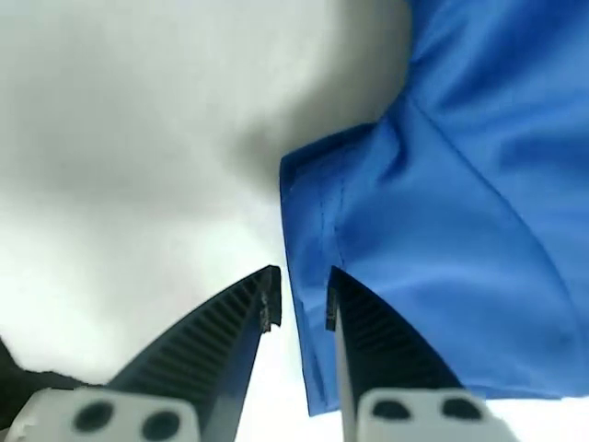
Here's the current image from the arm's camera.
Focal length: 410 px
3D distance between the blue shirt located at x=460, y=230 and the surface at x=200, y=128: 9.2 cm
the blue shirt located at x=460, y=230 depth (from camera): 14.0 cm
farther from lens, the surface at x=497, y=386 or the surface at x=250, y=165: the surface at x=497, y=386
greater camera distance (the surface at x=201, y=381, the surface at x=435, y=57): the surface at x=435, y=57
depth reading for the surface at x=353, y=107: 12.7 cm
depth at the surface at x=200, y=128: 13.0 cm
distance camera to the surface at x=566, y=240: 14.5 cm
